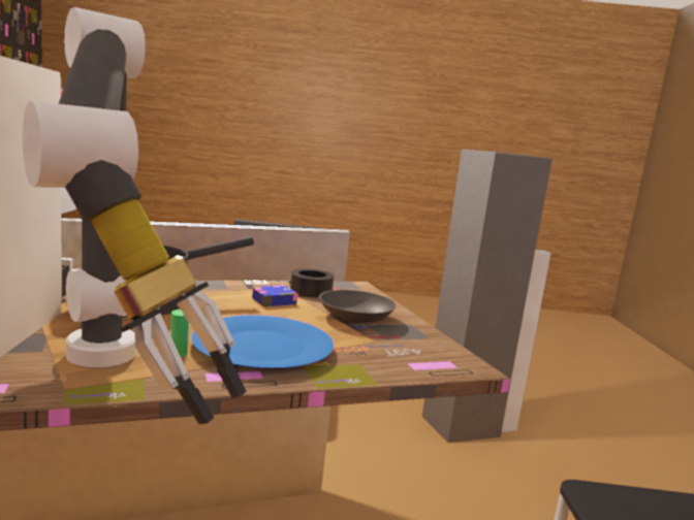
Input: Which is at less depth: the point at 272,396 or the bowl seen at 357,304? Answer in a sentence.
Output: The point at 272,396 is the nearer one.
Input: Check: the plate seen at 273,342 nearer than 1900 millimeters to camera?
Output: Yes.
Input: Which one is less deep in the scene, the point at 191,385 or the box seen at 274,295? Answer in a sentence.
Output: It's the point at 191,385.
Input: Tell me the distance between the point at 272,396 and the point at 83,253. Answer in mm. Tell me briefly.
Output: Close to 370 millimeters.
